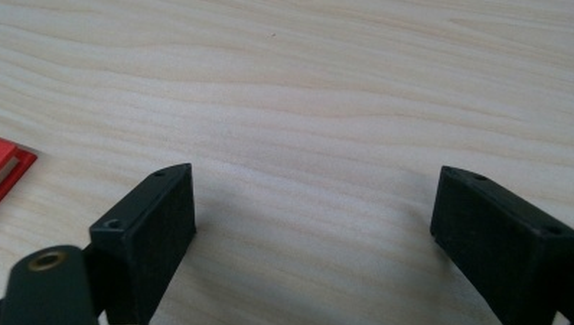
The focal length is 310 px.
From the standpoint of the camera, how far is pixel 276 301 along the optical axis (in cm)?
9.1

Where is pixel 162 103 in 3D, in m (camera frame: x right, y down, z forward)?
(-0.051, -0.024, 0.127)

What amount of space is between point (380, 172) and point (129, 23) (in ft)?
0.45

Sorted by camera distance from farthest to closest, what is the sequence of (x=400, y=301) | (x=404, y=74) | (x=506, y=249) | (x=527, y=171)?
1. (x=404, y=74)
2. (x=527, y=171)
3. (x=400, y=301)
4. (x=506, y=249)

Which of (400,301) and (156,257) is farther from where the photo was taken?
(400,301)

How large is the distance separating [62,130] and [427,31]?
0.17 meters

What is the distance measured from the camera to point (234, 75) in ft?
0.44

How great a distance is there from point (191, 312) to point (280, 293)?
0.086 feet

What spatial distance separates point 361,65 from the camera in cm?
13.9

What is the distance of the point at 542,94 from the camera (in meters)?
0.13

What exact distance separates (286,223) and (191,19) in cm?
11.3

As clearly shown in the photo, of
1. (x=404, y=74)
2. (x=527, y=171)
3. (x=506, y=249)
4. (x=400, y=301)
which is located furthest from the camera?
(x=404, y=74)

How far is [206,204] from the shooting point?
10.6 cm

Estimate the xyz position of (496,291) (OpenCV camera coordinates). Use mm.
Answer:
(46, 28, 70)

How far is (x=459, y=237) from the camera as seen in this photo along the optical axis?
81 mm

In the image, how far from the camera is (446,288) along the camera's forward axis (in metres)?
0.09

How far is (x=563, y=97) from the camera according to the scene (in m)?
0.13

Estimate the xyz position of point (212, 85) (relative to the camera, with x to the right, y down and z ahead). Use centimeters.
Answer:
(-3.2, -3.2, 13.2)

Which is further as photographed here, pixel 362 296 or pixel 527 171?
pixel 527 171

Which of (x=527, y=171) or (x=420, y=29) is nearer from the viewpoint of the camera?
(x=527, y=171)

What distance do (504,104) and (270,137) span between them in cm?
9.7

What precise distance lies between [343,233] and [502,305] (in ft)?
0.15

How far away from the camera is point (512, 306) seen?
66 mm
